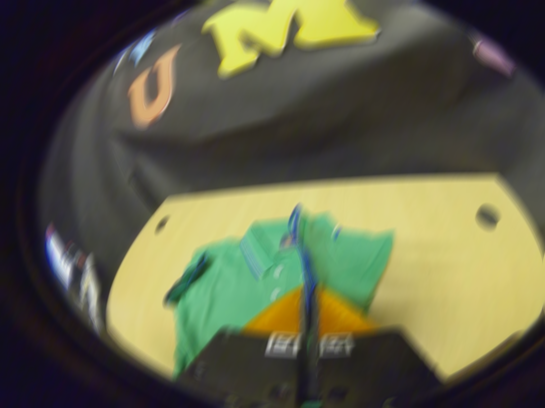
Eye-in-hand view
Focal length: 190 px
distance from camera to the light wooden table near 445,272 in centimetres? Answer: Looks like 14.5cm.
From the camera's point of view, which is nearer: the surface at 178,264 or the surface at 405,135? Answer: I'd say the surface at 405,135.
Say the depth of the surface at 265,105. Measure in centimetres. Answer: Looks like 33.5cm.
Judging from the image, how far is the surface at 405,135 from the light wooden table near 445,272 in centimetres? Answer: My estimate is 29.5cm.
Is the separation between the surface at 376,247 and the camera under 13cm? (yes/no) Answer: No.
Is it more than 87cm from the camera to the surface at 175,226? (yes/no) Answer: No.
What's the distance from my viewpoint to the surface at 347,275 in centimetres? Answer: The surface at 347,275 sits about 20.8cm away.
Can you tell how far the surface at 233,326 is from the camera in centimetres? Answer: The surface at 233,326 sits about 19.3cm away.
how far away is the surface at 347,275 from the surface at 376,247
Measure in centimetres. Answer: Close to 6.4cm.
